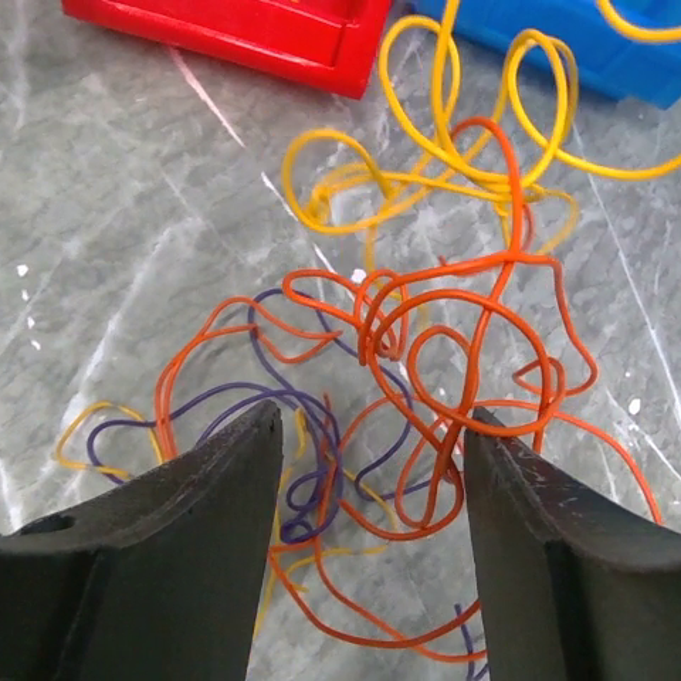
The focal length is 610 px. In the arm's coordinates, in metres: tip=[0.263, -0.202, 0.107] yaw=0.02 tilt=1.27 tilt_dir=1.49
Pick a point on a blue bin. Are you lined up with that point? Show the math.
Blue bin: at (627, 70)
Where the gripper would land if lowered vertically: (310, 474)
Offset right in the picture ≈ 0.138 m
Offset up in the picture ≈ 0.199 m
Picture right, in the arm's axes = (cos(yaw), sin(yaw)) = (cos(0.02), sin(0.02)) = (1.000, 0.020)
Picture up, in the arm's axes = (-sin(yaw), cos(yaw)) = (-0.020, 1.000)
Move = offset right × picture right + offset up × picture up = 0.138 × (1.000, 0.020) + 0.199 × (-0.020, 1.000) = (0.134, 0.202) m
Goal = tip + move = (0.263, -0.202) + (0.134, 0.202) = (0.397, 0.000) m
Distance to move = √(0.134² + 0.202²) = 0.242 m
Lined up (within 0.02 m)? 0.242 ≥ 0.02, so no
